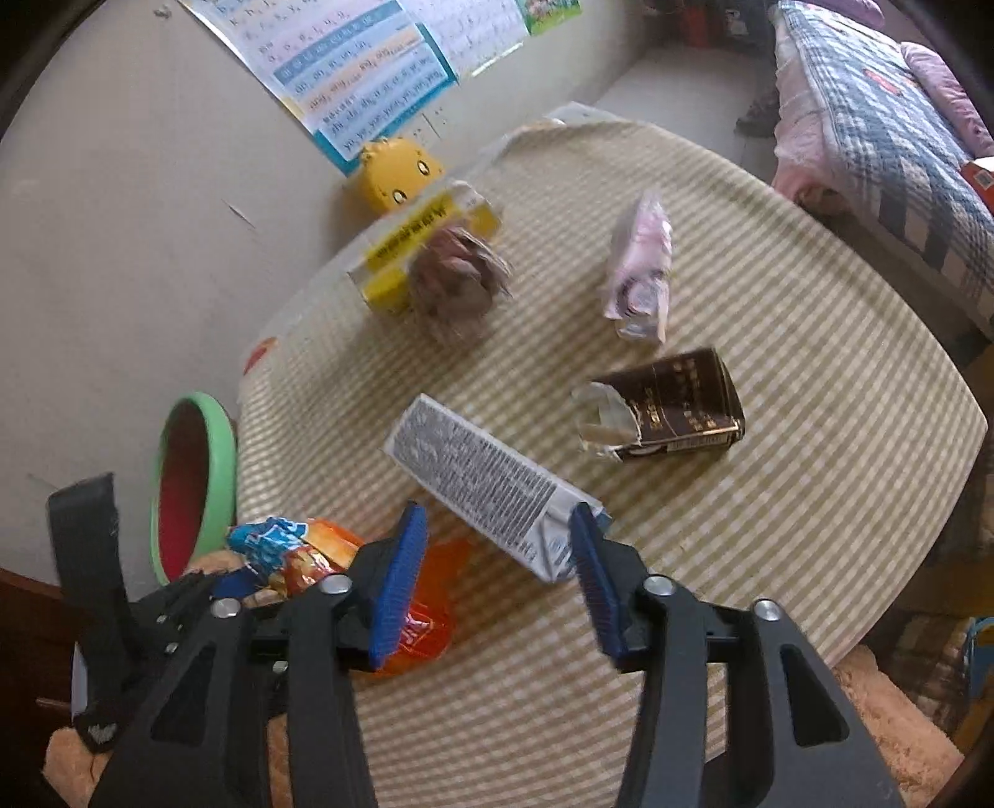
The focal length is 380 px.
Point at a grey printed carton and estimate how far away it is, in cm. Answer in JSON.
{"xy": [479, 479], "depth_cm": 15.5}
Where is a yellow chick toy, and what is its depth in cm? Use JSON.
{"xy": [398, 174], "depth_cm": 59.8}
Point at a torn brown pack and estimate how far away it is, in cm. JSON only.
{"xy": [678, 404], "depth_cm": 16.4}
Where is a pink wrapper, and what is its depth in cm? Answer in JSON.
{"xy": [640, 280], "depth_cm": 19.4}
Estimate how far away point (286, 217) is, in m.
0.537
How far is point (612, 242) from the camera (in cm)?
21.8
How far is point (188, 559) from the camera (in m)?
0.366
